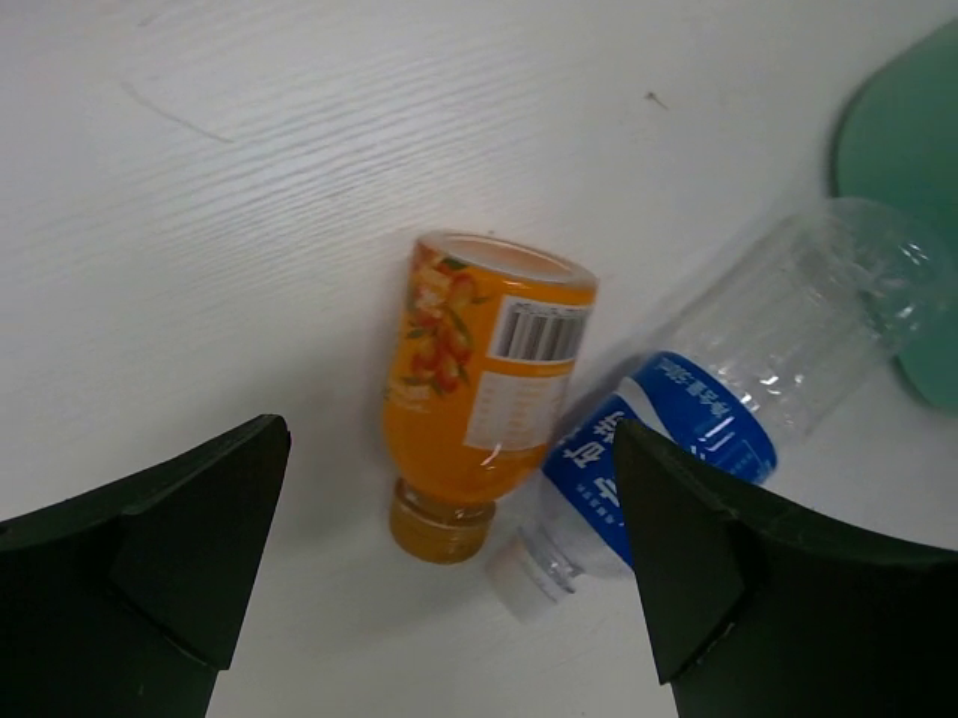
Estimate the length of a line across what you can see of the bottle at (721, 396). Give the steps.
Physical size ≈ 21.6 cm
Edge pixels: (503, 599), (910, 222)
Apparent size = √((910 - 503)² + (599 - 222)²) = 555 px
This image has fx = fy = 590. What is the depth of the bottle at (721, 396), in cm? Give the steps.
Depth = focal length × physical size / apparent size = 590 × 21.6 / 555 = 23.0 cm
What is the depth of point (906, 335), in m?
0.23
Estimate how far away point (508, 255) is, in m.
0.20
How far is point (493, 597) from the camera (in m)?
0.27
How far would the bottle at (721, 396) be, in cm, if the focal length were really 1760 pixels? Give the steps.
Depth = focal length × physical size / apparent size = 1760 × 21.6 / 555 = 68.5 cm
